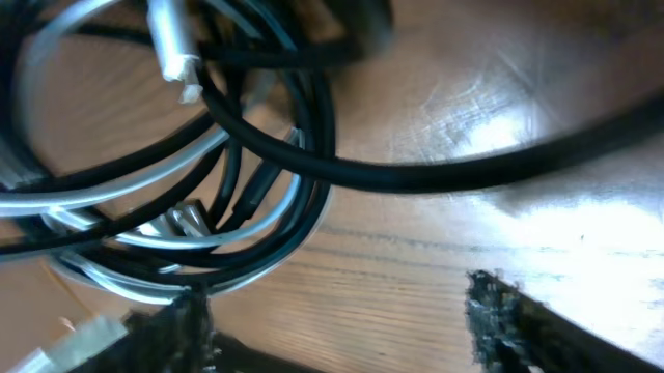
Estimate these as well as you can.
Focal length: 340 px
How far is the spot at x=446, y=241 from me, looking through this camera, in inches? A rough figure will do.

Roughly 5in

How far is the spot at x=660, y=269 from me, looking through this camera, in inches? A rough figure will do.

Roughly 4in

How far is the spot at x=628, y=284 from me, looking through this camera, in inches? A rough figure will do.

Roughly 4in

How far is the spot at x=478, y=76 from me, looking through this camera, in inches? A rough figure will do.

Roughly 4in

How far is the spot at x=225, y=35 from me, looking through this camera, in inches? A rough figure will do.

Roughly 5in

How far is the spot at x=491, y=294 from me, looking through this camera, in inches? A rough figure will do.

Roughly 3in

